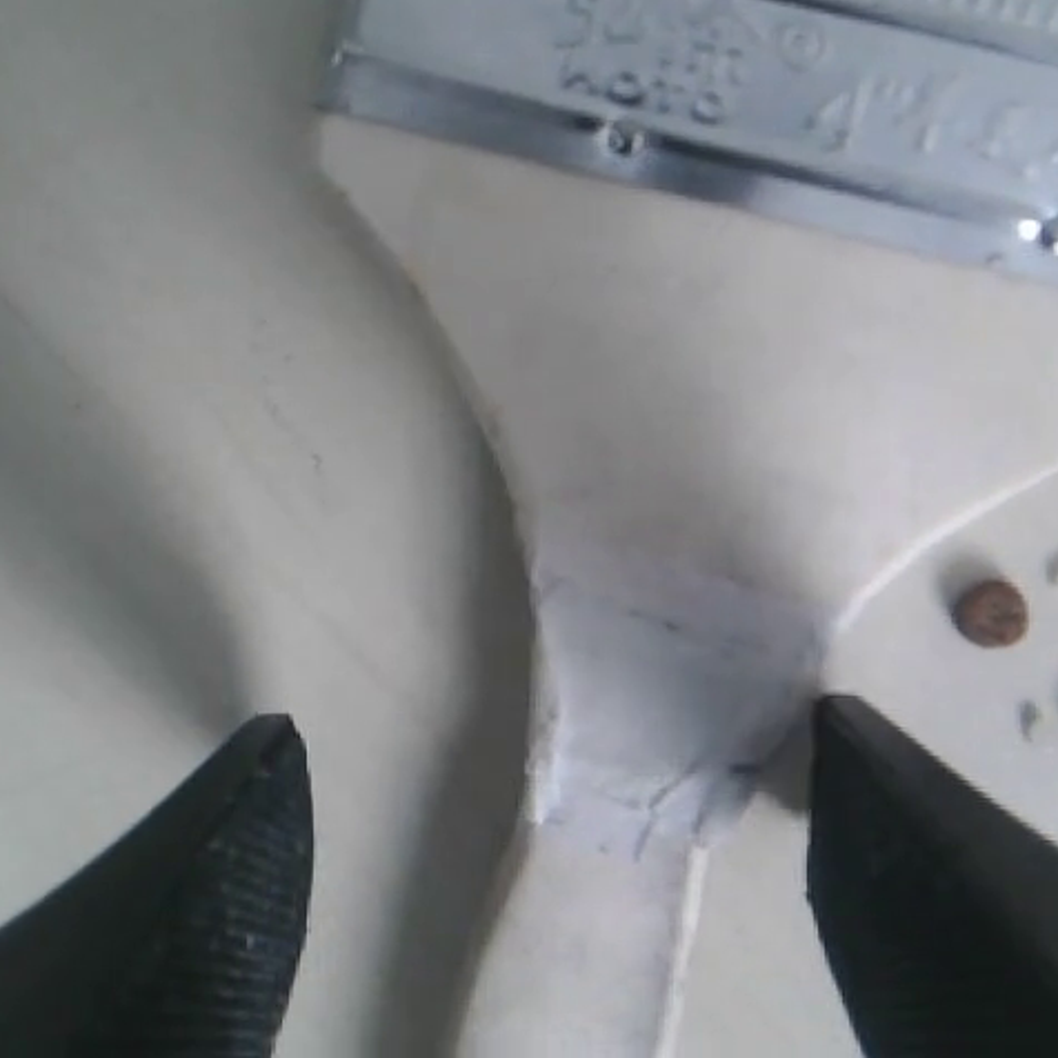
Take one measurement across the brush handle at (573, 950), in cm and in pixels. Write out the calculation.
Real size: about 2.1 cm
Edge pixels: (492, 935), (684, 971)
Size in the image = sqrt((684 - 492)^2 + (971 - 935)^2) = 195 px
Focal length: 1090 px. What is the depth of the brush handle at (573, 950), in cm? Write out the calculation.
Distance = focal length * real size / size in the image = 1090 * 2.1 / 195 = 11.7 cm
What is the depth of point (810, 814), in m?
0.116
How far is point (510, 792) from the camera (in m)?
0.130
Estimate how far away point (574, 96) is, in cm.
10.2
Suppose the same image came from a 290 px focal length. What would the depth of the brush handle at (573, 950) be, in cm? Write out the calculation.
Distance = focal length * real size / size in the image = 290 * 2.1 / 195 = 3.1 cm
